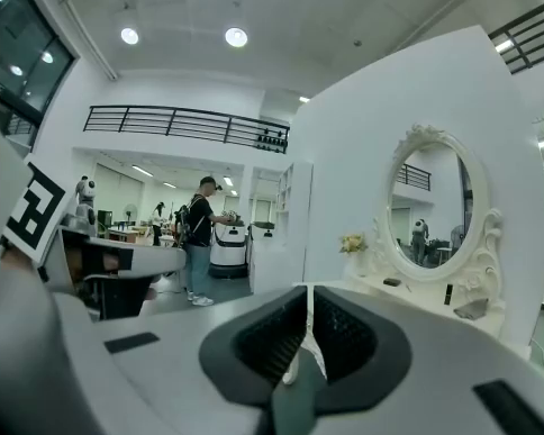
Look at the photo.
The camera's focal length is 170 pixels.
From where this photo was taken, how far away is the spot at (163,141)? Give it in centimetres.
around 389.1 cm

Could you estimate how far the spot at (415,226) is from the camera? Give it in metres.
around 0.611 m

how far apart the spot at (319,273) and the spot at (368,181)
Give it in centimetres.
around 104.2 cm

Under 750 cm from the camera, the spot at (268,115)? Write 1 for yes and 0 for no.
1

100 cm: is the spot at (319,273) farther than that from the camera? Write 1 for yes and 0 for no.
1

